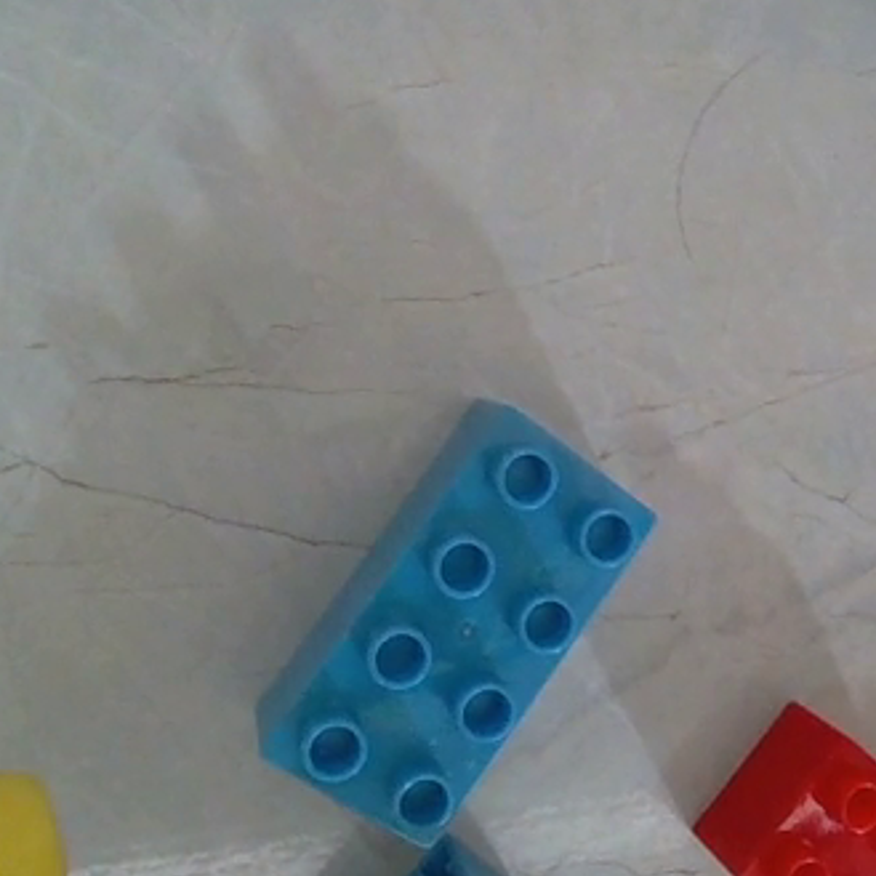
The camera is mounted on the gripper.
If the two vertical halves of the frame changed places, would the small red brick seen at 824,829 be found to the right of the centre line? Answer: No
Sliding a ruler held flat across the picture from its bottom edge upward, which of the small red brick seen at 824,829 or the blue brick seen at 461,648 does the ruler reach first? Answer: The small red brick
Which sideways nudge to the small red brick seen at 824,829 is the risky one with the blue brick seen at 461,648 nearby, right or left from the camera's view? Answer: Left
